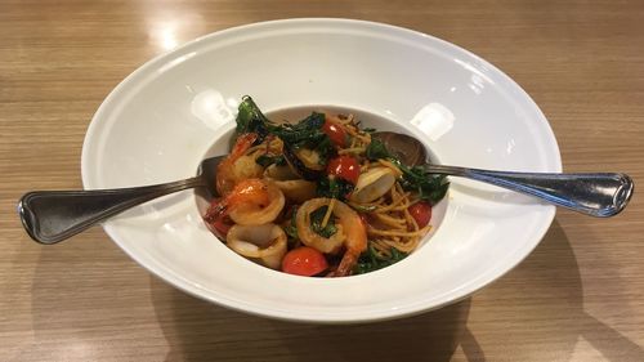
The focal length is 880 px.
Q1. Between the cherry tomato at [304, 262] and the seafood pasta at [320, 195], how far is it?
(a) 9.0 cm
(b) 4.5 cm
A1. (b)

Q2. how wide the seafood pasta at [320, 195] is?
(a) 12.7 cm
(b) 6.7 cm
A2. (a)

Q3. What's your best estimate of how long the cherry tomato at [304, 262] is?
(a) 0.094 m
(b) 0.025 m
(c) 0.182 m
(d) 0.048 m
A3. (b)

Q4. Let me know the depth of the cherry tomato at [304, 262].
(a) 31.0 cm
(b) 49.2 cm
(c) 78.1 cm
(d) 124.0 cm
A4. (b)

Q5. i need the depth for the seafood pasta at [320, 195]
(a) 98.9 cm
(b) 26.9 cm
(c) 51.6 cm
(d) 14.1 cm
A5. (c)

